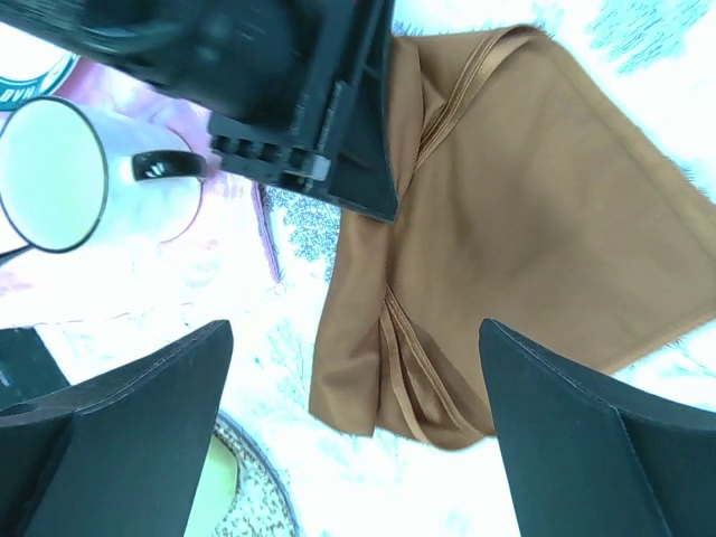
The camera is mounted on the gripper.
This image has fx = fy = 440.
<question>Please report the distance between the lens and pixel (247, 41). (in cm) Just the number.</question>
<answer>15.2</answer>
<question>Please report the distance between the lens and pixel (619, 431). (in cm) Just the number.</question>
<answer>6.9</answer>
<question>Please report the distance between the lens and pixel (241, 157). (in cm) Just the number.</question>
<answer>19.8</answer>
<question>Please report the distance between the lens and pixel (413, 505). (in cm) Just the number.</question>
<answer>29.5</answer>
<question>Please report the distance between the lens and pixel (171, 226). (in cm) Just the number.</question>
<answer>29.9</answer>
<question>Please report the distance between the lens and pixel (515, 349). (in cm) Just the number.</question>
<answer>11.6</answer>
